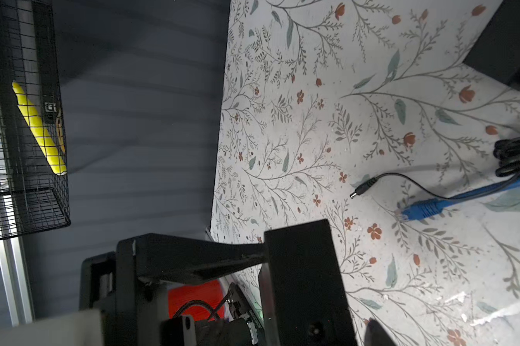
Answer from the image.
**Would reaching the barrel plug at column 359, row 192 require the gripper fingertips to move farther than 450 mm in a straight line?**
No.

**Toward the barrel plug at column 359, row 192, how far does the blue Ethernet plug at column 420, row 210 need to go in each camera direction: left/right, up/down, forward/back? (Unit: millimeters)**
Left: 37 mm; up: 12 mm; forward: 62 mm.

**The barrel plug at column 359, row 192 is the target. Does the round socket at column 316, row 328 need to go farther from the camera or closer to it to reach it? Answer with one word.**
Farther.

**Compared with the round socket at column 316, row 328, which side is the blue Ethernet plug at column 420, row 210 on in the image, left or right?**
Right.

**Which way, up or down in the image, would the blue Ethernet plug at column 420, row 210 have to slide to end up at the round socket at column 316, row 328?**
Down.

